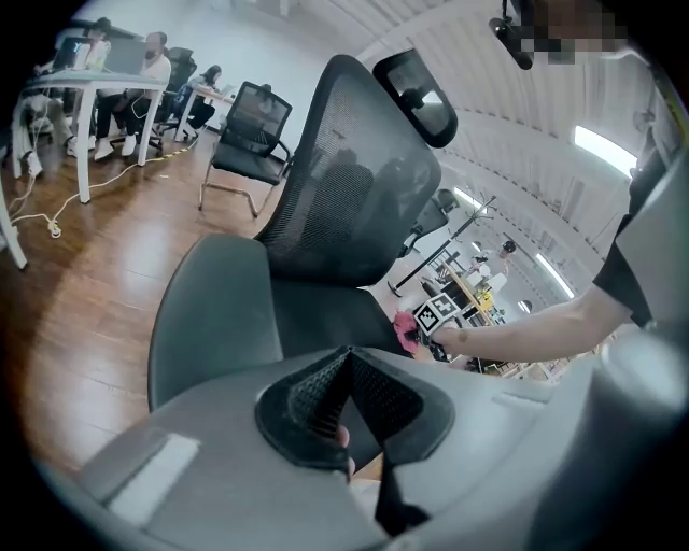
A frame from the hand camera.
> Which is nearer to us in this shot, point (250, 205) or the pink cloth at (408, 328)?
The pink cloth at (408, 328).
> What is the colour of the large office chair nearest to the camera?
The large office chair is black.
> How far from point (396, 276) is the pink cloth at (408, 328)?
2.08 m.
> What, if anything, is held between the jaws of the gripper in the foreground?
No object is clearly held.
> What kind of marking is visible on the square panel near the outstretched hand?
The panel bears a black-and-white blocky square pattern resembling a fiducial marker.
